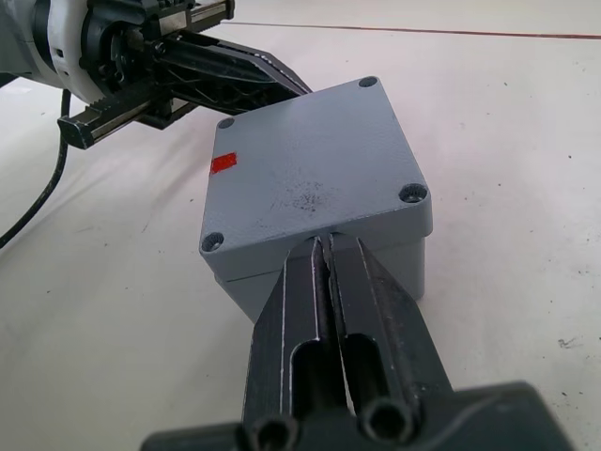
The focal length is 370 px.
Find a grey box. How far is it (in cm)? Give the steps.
Pixel: (326, 164)
Opposite edges: (204, 213), (425, 183)
Span in pixels = √((425 − 204)² + (213 − 183)²) = 223 px
Real span ≈ 6.7 cm
Distance from the camera = focal length × real span ÷ span in pixels = 370 × 6.7 ÷ 223 = 11.1 cm
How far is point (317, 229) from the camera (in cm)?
10.2
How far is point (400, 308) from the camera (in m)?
0.069
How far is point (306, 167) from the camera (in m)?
0.119
